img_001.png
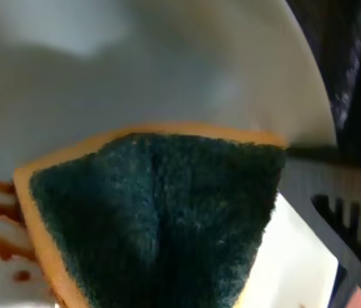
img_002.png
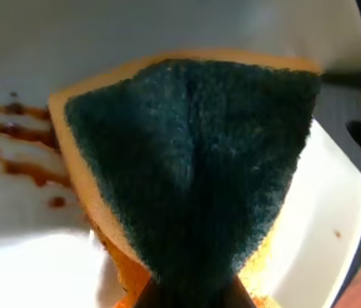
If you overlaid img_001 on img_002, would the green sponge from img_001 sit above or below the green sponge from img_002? below
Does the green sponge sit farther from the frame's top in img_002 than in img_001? no
